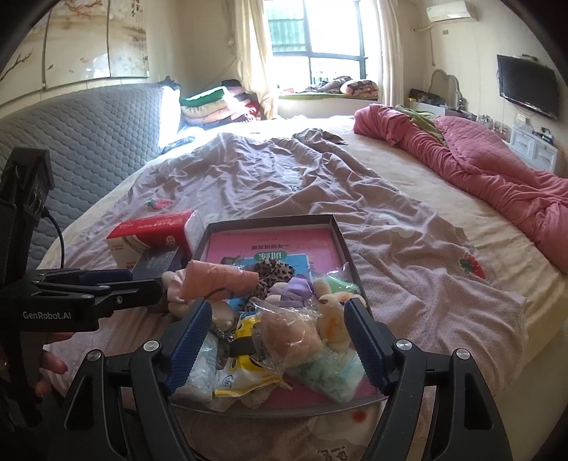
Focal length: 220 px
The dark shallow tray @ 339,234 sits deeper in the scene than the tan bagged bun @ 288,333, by 177 mm.
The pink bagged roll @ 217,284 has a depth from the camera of 224 mm.
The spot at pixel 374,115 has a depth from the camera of 897 mm.
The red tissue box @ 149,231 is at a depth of 301 mm.
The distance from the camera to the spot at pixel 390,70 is 1888 mm.
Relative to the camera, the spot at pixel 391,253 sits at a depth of 320 mm.
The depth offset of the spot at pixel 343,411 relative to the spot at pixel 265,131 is -1067 mm.
